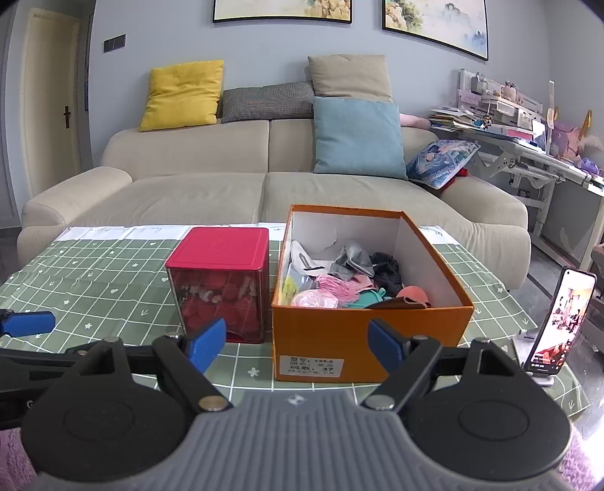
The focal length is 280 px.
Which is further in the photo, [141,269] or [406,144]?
[406,144]

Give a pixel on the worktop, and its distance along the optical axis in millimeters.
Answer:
(94, 280), 448 millimeters

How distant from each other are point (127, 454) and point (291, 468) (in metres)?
0.03

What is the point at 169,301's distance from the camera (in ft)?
1.35

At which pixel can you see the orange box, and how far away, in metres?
[332,332], 0.255 metres

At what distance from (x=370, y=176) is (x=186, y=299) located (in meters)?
0.99

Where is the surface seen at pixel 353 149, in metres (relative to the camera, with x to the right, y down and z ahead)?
(0.231, -0.449, 1.143)

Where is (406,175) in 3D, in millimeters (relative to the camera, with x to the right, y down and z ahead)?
(481, -358, 1179)

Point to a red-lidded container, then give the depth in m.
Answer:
(223, 287), 0.311 m

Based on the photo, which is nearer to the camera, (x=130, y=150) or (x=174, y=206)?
(x=174, y=206)

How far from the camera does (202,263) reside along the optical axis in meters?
0.30

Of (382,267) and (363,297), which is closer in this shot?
(363,297)

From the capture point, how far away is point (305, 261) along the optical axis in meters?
0.49

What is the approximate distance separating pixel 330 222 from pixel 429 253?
0.19 m

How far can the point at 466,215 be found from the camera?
894 mm

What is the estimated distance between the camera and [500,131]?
0.92 metres

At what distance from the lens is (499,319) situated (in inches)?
14.97

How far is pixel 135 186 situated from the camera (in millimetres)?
1057

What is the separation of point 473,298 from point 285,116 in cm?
117.7

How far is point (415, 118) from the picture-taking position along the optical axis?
132.8 cm
